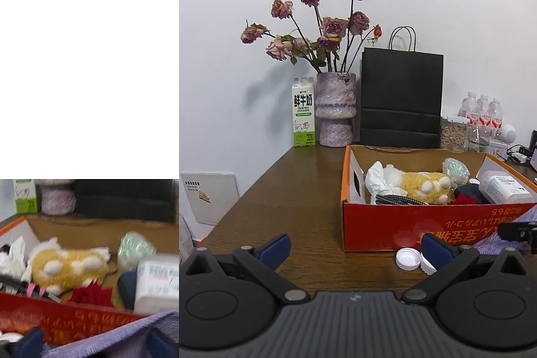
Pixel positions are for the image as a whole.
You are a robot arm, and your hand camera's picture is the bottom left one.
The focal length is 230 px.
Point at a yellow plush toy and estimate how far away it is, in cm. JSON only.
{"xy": [68, 267], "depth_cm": 29.4}
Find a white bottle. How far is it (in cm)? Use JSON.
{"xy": [166, 286], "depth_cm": 20.8}
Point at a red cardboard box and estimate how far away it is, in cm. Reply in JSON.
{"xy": [95, 322], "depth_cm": 19.5}
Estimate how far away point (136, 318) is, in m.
0.182
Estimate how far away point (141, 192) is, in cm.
55.5
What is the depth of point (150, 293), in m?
0.201
